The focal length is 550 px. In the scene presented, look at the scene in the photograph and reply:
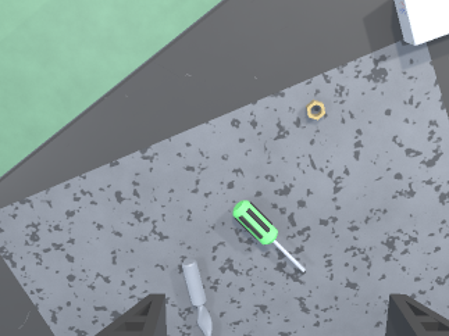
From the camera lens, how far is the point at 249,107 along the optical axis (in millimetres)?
414

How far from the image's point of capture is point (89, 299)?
472 mm

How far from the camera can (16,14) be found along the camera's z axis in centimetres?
117.5

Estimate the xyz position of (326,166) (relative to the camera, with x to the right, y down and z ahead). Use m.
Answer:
(0.081, -0.001, 0.430)

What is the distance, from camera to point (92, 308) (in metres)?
0.476

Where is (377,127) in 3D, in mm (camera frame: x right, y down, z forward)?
(119, -32, 419)

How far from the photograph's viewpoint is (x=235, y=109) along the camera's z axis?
415 mm

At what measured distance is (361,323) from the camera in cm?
48.2

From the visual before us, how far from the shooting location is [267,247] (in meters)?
0.455

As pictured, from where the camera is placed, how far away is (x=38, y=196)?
440 millimetres

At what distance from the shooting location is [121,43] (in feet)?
3.918

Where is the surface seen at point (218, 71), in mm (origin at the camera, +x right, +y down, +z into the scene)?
(-4, -71, 405)
